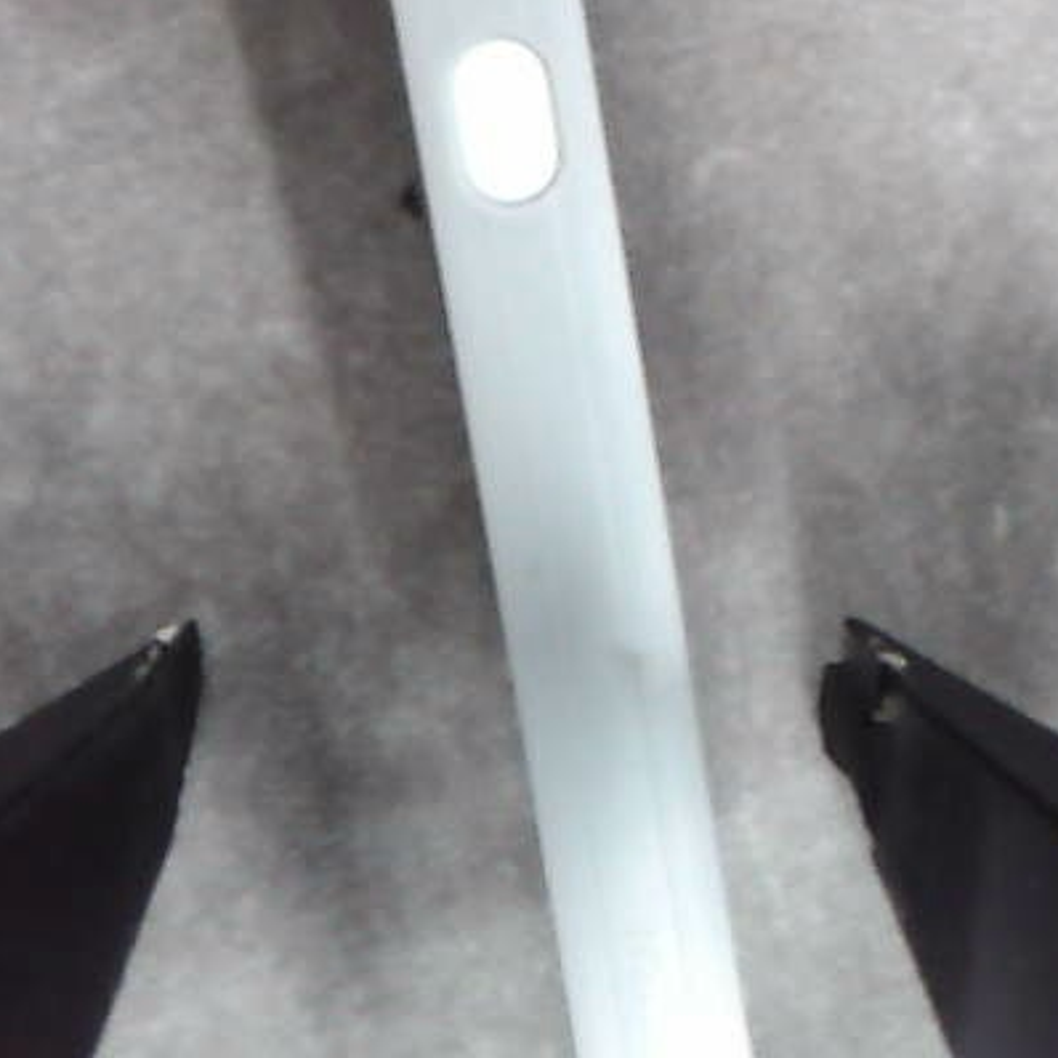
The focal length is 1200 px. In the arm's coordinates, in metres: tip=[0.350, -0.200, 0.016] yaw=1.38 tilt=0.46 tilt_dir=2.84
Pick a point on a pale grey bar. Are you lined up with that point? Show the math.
Pale grey bar: at (567, 527)
Spot straight below the gripper: (516, 666)
Offset right in the picture ~ 0.004 m
Offset up in the picture ~ 0.015 m
Picture right, in the arm's axes = (cos(yaw), sin(yaw)) = (cos(1.38), sin(1.38)) = (0.190, 0.982)
Picture up, in the arm's axes = (-sin(yaw), cos(yaw)) = (-0.982, 0.190)
Move = offset right * picture right + offset up * picture up = 0.004 * (0.190, 0.982) + 0.015 * (-0.982, 0.190) = (-0.014, 0.007) m
New position = tip + move = (0.350, -0.200) + (-0.014, 0.007) = (0.336, -0.193) m
Length of the move = sqrt((-0.014)**2 + 0.007**2) = 0.016 m
Lined up (within 0.02 m)? 0.016 < 0.02, so yes
